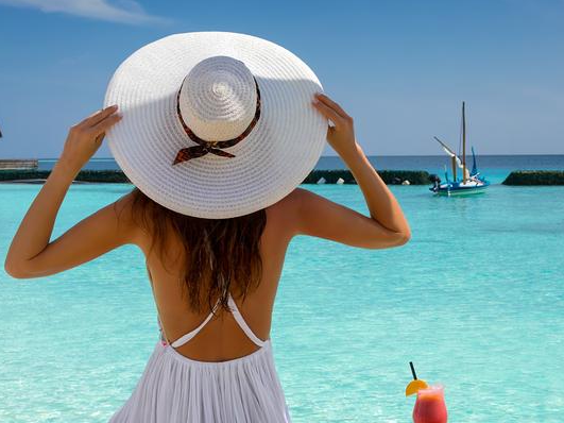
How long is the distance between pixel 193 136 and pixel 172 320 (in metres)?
0.54

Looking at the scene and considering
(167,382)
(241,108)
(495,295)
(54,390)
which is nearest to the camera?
(241,108)

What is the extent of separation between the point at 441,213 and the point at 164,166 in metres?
16.0

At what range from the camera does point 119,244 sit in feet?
6.61

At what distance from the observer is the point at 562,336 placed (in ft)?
22.7

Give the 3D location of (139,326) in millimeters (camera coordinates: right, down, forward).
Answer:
(-1194, 962, 6820)

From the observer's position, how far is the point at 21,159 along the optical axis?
92.9 ft

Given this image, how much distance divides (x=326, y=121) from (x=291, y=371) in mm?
3933

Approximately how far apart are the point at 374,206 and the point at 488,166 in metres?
55.0

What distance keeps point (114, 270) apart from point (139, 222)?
25.8 feet

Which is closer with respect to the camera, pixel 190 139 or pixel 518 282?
pixel 190 139

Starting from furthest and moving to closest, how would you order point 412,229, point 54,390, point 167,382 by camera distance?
1. point 412,229
2. point 54,390
3. point 167,382

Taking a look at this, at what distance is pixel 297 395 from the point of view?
5203 mm

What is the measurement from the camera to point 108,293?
817 cm

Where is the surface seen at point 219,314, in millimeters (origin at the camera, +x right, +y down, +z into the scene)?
(-168, 268, 2170)

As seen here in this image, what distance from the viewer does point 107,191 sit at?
78.8 ft

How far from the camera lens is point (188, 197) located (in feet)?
6.17

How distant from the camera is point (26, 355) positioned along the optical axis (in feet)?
18.9

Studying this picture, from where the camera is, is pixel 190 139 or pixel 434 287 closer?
pixel 190 139

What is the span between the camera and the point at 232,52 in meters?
2.07

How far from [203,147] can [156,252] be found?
1.10 ft

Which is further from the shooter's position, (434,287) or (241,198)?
(434,287)

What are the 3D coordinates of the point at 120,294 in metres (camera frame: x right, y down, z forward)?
(-1.62, 0.84, 8.13)
